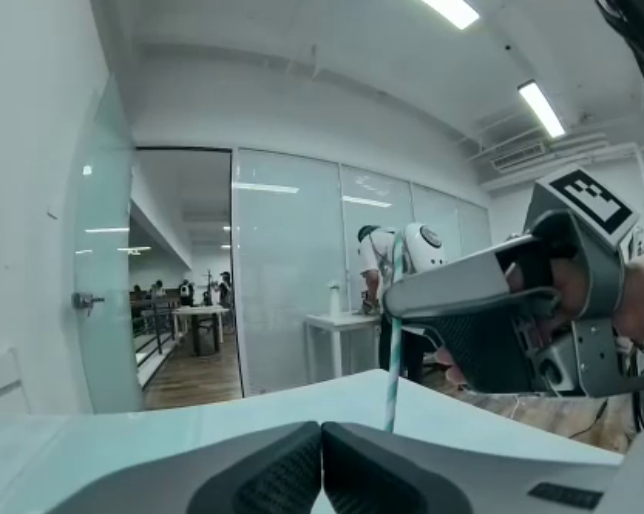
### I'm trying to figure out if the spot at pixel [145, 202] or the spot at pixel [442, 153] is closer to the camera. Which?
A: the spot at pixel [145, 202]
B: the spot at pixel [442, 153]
A

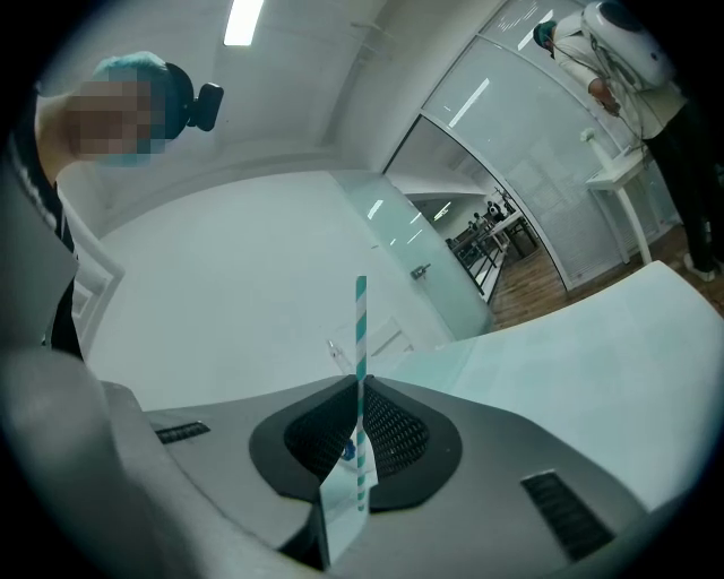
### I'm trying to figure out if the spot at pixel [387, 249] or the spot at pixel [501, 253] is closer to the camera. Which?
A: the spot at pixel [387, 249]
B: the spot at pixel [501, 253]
A

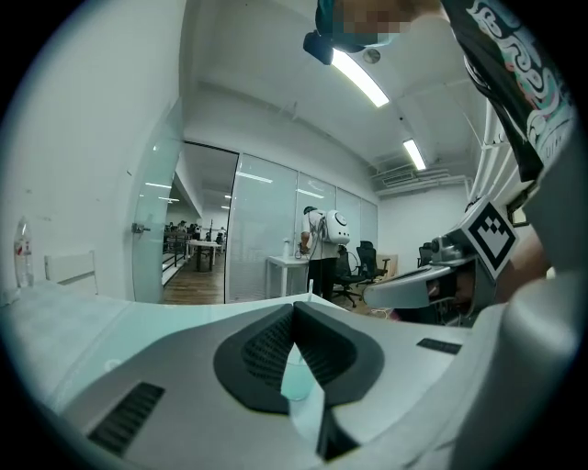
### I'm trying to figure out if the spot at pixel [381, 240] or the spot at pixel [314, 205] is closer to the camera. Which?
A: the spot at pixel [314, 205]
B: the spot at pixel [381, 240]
A

